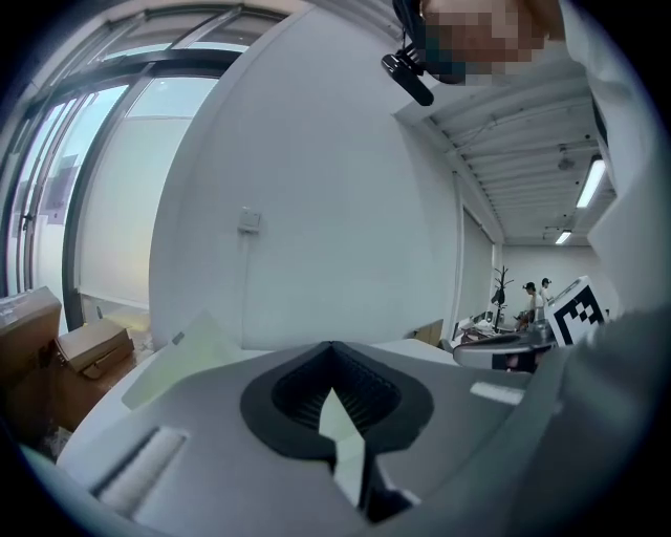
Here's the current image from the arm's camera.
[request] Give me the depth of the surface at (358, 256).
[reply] ~81.9 centimetres.
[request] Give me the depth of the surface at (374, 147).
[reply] ~87.9 centimetres.
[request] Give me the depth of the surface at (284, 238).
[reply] ~64.8 centimetres.
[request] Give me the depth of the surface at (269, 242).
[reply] ~62.1 centimetres.
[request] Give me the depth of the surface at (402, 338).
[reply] ~101.9 centimetres.
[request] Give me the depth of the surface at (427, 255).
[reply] ~114.4 centimetres.
